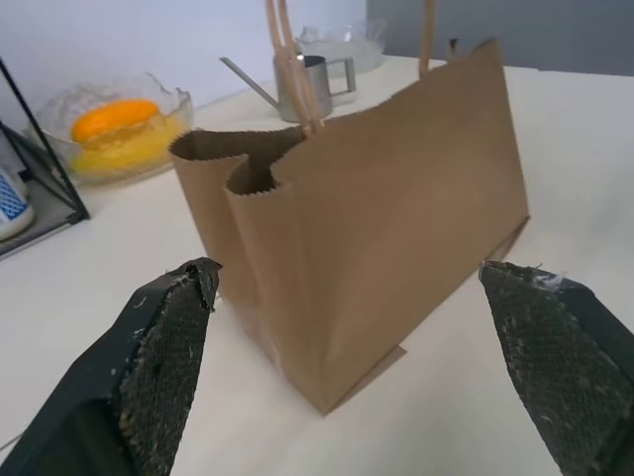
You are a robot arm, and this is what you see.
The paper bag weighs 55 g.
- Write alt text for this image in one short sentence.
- A robot gripper approaches a brown paper bag on a white table.
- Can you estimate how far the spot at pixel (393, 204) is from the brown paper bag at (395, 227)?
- 12 millimetres
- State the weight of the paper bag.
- 55 g
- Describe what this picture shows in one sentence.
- Two dark gripper fingers are on either side of a brown paper bag on a white table, with a glass bowl holding orange and yellow items and a metal can with a long spout behind it.
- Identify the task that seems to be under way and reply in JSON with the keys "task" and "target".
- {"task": "reaching to grasp or handle a bag", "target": "brown paper bag"}
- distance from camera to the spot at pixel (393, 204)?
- 205 millimetres
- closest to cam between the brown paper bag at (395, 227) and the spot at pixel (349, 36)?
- the brown paper bag at (395, 227)
